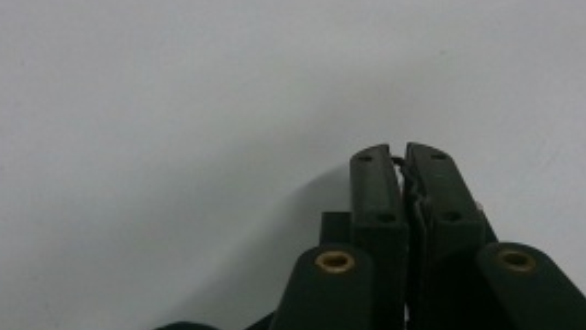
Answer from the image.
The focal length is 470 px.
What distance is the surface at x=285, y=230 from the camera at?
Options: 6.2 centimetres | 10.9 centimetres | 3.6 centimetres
10.9 centimetres
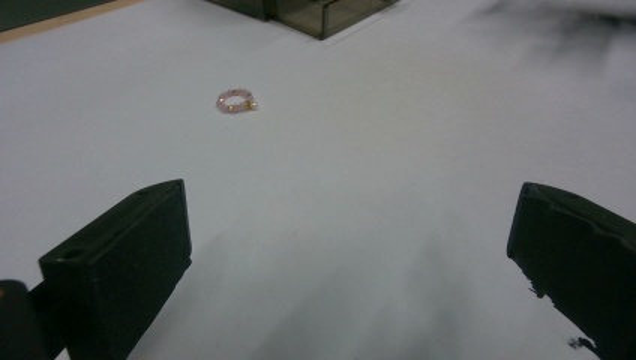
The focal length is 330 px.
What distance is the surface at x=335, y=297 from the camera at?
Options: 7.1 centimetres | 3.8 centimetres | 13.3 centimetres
13.3 centimetres
